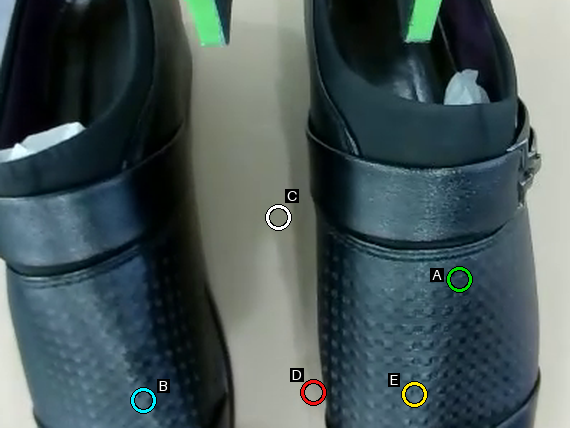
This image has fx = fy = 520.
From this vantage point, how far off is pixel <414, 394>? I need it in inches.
6.2 in
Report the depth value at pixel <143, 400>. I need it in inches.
6.3 in
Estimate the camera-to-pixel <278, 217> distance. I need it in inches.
9.0 in
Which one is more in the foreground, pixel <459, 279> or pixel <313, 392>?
pixel <459, 279>
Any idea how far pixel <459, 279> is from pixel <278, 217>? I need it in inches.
3.9 in
